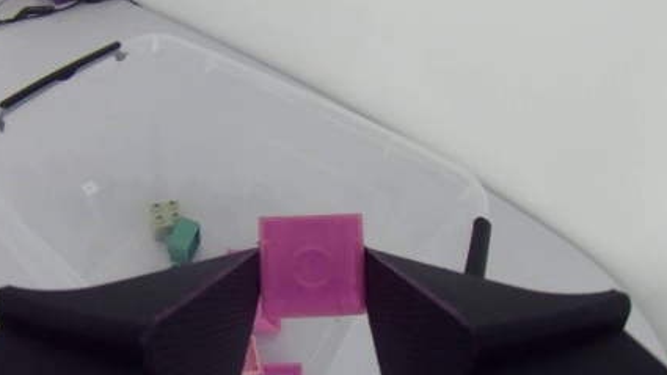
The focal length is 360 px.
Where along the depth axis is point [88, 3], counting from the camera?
65.0 cm
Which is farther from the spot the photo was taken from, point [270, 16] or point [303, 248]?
Point [270, 16]
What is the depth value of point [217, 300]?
6.4 cm
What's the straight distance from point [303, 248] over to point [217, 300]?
4.0 cm
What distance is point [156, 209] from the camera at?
31.2 cm
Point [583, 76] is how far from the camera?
35.8 cm
